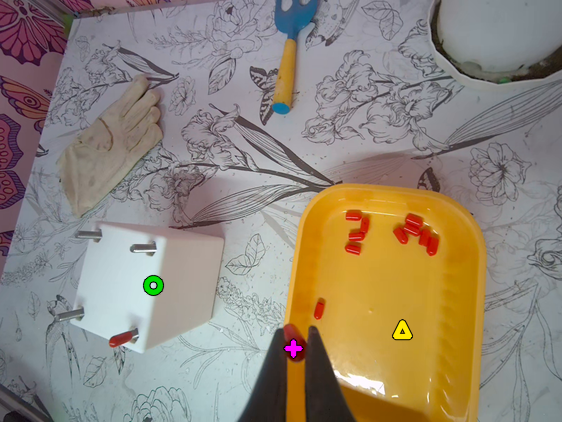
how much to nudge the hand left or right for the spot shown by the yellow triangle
Roughly 11.8 cm right.
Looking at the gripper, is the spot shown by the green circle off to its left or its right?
Left.
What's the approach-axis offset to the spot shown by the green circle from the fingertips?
The spot shown by the green circle: 11.6 cm.
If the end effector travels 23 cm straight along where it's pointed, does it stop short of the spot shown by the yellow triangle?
no
